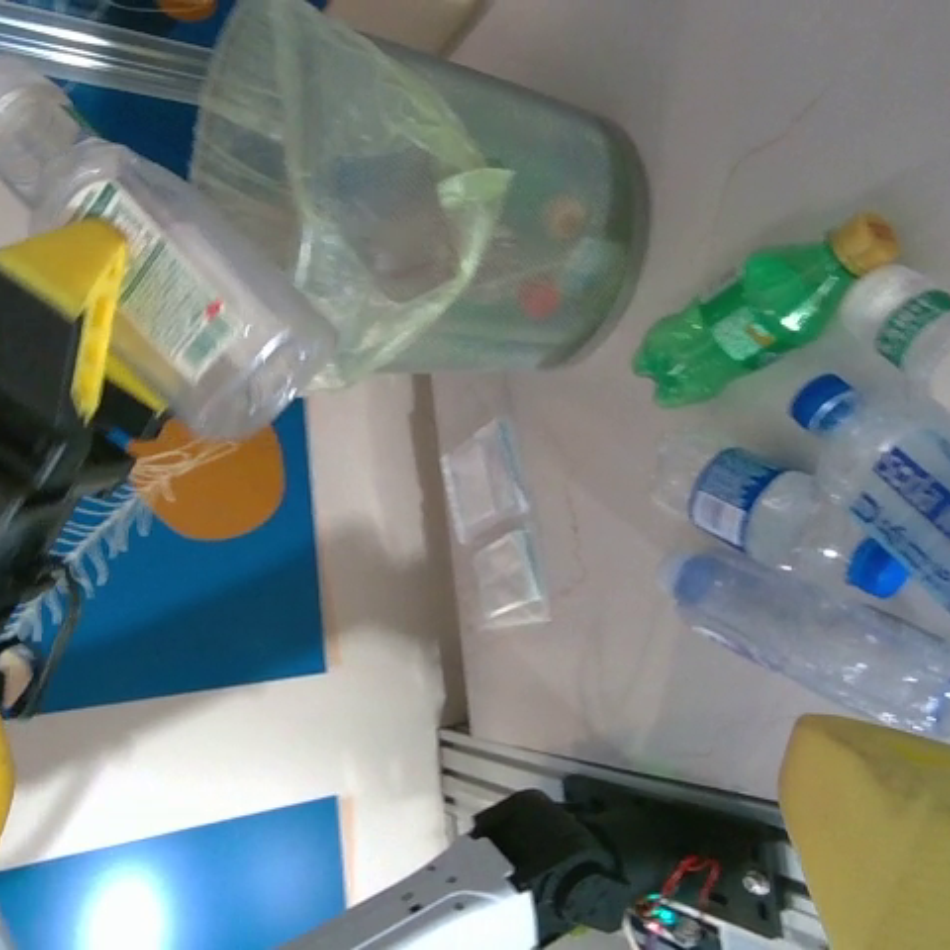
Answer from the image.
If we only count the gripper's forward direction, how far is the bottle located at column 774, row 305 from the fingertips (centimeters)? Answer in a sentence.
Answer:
Along the tool axis, the bottle located at column 774, row 305 sits beyond the tool tip by 35.5 centimeters.
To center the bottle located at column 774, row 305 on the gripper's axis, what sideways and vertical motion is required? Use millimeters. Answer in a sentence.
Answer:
To center the bottle located at column 774, row 305 on the tool axis, the gripper moves 209 millimeters to the right and 36 millimeters down.
